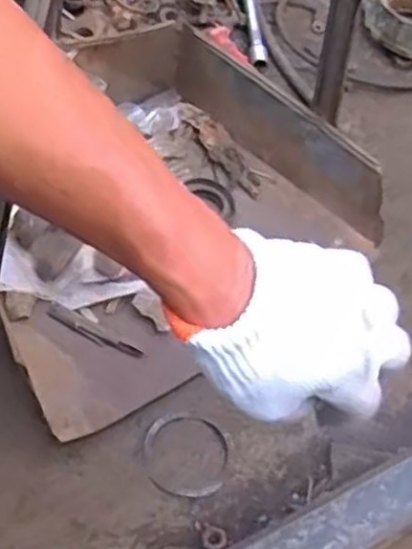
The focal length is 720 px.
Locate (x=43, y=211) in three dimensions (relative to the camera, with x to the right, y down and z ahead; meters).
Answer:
(-0.082, -0.032, 0.362)

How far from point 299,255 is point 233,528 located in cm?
23.2

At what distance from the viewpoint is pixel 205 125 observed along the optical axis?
0.77m

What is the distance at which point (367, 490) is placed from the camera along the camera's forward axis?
0.46m

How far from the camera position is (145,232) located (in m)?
0.34

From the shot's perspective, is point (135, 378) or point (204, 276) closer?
point (204, 276)

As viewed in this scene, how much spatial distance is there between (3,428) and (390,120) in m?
0.55

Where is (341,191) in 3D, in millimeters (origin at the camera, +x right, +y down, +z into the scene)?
(132, -81, 693)

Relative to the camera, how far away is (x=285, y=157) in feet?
2.41

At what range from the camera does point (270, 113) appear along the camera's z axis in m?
0.72

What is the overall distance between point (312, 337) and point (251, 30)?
61.2 centimetres

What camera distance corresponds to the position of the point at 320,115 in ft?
2.25

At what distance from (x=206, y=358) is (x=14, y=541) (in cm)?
24.4

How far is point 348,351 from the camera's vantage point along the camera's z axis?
0.38 metres

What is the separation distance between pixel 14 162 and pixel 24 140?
1.2 centimetres

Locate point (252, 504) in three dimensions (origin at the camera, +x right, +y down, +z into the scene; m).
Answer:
(0.035, 0.171, 0.539)

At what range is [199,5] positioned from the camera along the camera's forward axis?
2.950 ft

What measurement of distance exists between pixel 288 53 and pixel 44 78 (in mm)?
601

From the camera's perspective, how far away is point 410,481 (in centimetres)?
46.6

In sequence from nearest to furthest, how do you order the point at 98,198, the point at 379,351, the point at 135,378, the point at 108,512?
the point at 98,198 → the point at 379,351 → the point at 108,512 → the point at 135,378

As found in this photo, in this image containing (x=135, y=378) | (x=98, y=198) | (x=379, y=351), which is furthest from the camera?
(x=135, y=378)

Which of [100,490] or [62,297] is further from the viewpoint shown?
[62,297]

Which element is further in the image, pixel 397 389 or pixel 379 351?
pixel 397 389
